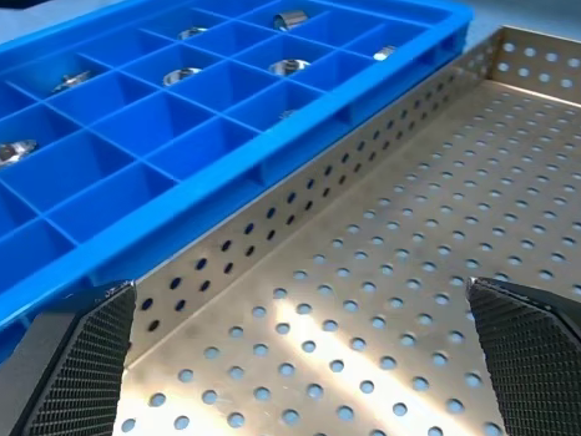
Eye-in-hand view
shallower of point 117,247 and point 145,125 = point 117,247
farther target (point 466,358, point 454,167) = point 454,167
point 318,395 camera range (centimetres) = 20.6
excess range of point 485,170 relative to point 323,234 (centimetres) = 4.8
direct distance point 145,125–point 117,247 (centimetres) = 14.7
